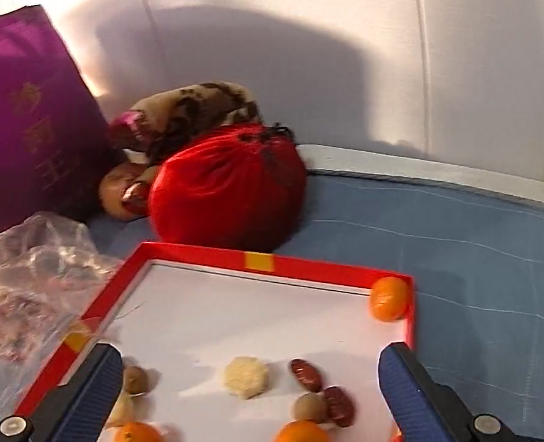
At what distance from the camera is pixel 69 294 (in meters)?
0.31

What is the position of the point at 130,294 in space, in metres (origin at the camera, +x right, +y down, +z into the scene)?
(-0.136, 0.069, 0.339)

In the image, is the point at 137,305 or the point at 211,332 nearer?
the point at 211,332

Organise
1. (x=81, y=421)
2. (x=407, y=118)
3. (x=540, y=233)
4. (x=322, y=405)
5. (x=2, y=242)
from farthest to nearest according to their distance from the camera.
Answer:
(x=407, y=118) → (x=2, y=242) → (x=540, y=233) → (x=322, y=405) → (x=81, y=421)

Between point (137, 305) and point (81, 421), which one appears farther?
point (137, 305)

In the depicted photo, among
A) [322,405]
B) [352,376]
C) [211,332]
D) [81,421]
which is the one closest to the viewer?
[81,421]

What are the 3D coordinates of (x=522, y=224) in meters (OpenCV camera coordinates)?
(0.267, -0.001, 0.339)

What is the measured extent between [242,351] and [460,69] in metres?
0.38

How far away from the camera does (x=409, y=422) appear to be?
0.09 metres

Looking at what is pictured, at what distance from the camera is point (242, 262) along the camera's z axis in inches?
13.42

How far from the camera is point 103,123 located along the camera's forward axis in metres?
0.49

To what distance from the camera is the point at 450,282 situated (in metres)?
0.30

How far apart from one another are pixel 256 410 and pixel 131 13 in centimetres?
58.3

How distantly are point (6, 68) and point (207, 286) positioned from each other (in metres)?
0.33

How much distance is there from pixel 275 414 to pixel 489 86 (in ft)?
1.33

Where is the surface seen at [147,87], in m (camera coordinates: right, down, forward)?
(-0.210, -0.232, 0.595)

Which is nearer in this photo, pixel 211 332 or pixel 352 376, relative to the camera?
pixel 352 376

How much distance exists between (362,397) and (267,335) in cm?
9.1

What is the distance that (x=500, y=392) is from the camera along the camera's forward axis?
0.712 ft

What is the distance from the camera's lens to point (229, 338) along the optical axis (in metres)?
0.29

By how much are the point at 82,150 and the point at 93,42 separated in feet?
0.90

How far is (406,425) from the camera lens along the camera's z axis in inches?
3.45

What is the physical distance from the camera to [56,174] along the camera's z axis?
0.42 meters
